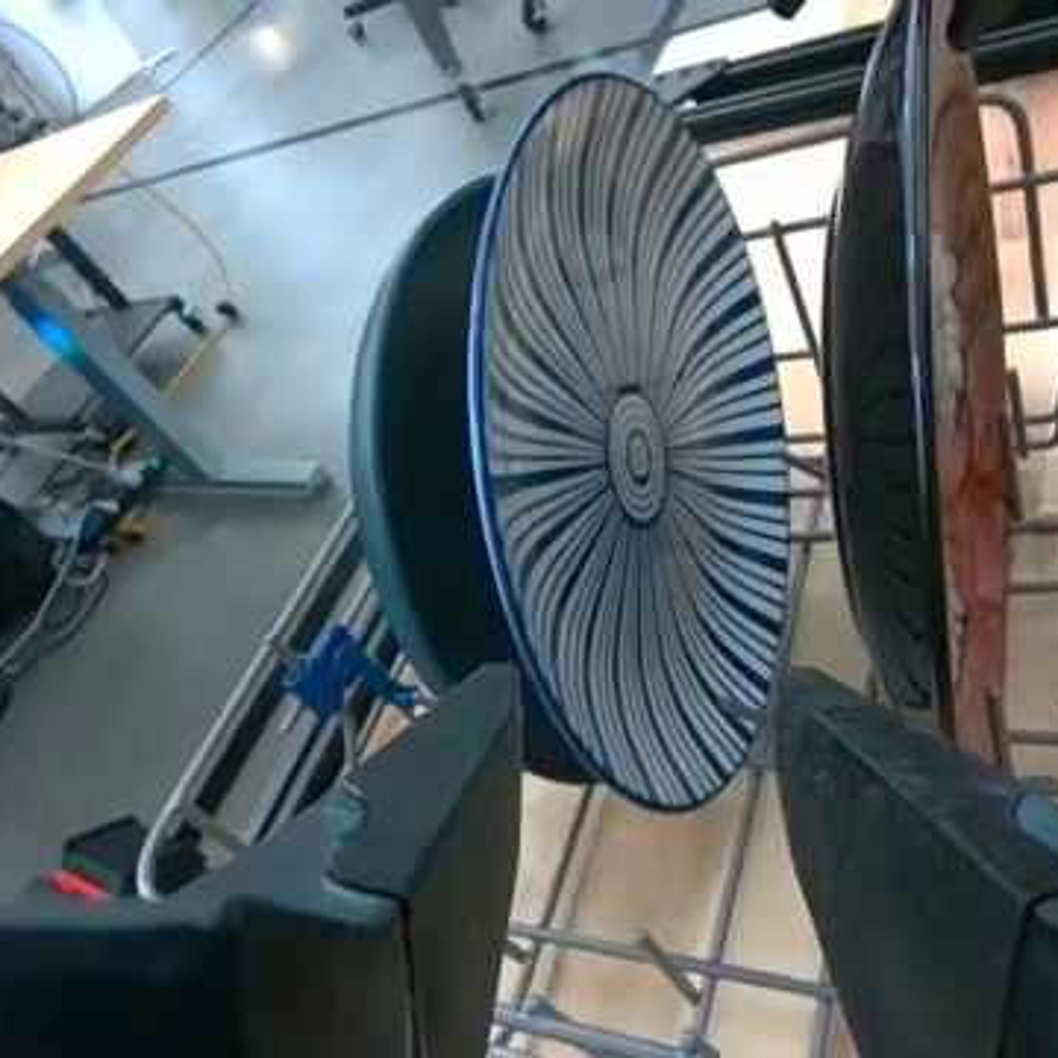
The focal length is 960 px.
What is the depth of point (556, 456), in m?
0.257
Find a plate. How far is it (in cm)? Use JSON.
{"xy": [624, 371], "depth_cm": 28.8}
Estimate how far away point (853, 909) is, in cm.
8.3
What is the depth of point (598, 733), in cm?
24.2
